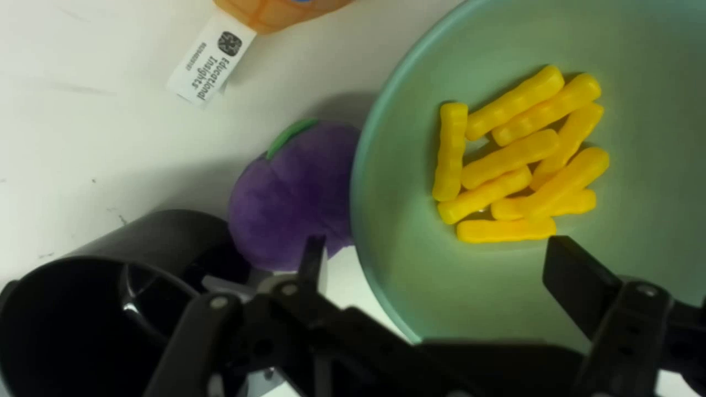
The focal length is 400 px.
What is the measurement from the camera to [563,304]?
5.73 inches

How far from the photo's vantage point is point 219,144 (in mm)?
235

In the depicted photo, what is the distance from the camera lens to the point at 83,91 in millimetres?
228

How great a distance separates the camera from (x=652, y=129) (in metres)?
0.195

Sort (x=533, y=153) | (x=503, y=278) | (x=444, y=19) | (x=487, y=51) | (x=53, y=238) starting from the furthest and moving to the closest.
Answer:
(x=53, y=238), (x=503, y=278), (x=533, y=153), (x=487, y=51), (x=444, y=19)

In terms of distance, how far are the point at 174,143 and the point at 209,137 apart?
0.021m

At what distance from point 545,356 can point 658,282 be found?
0.505 ft

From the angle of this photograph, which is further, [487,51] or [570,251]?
[487,51]

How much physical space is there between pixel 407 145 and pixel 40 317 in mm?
198

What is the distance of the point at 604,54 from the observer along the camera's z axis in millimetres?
185

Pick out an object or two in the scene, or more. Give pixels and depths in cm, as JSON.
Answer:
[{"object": "purple eggplant", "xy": [292, 193], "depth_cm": 18.7}, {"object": "bowl", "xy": [394, 176], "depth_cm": 19.9}]

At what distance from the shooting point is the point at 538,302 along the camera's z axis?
226 mm

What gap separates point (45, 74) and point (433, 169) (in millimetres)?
222

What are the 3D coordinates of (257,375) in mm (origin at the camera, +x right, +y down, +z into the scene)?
(-46, 83, 191)

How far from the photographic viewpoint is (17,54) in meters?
0.222

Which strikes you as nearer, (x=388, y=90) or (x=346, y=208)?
(x=388, y=90)

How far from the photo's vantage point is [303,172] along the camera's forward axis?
0.186m

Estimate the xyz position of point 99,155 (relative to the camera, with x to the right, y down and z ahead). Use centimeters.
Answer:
(-15.1, -2.6, 23.8)
